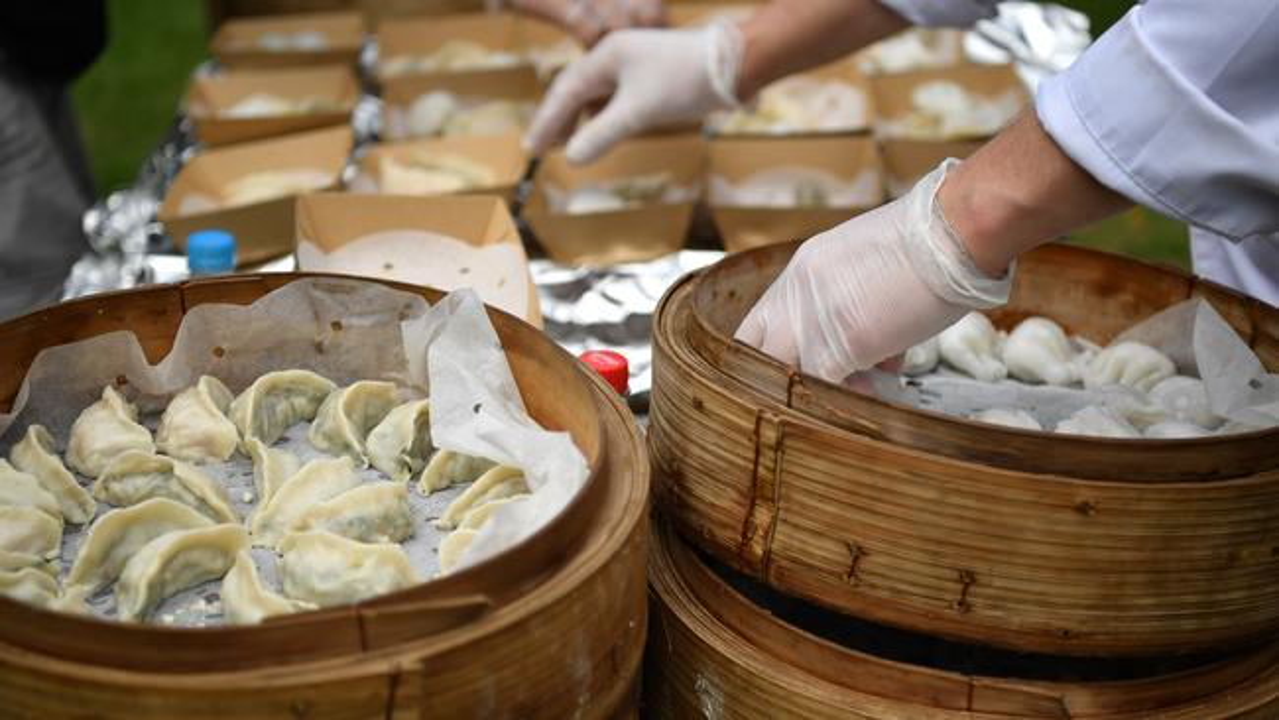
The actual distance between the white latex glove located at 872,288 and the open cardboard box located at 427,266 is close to 43 centimeters.
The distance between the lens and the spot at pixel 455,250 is 138 centimeters.
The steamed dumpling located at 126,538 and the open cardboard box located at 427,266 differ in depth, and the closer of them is the steamed dumpling.
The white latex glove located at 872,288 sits 105 centimeters from the camera.
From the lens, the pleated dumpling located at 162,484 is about 103 centimeters away.
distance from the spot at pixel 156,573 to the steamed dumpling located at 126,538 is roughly 5 centimeters
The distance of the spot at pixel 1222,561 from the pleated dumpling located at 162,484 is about 57 centimeters.
